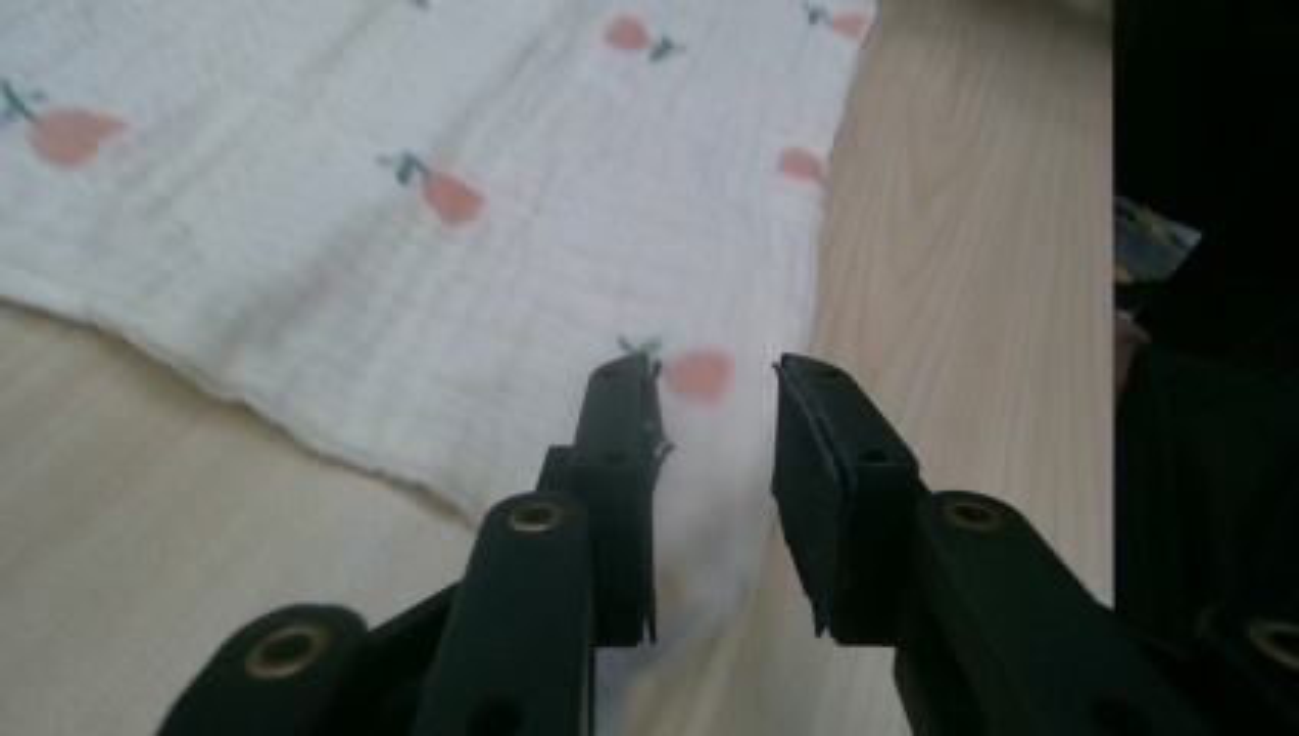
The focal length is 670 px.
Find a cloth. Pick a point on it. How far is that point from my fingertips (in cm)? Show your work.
Where the fingertips would meet: at (706, 412), depth: about 11.4 cm
Cloth: at (393, 203), depth: about 16.5 cm
Forward = object depth - fingertip depth = 16.5 - 11.4 = 5.1 cm
Right of the fingertips: about -7.3 cm
Down from the fingertips: about -4.8 cm
Distance = sqrt(forward^2 + right^2 + down^2) = sqrt(5.1^2 + (-7.3)^2 + (-4.8)^2) = 10.1 cm
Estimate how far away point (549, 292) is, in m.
0.16
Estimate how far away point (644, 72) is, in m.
0.22
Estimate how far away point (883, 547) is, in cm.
7.2
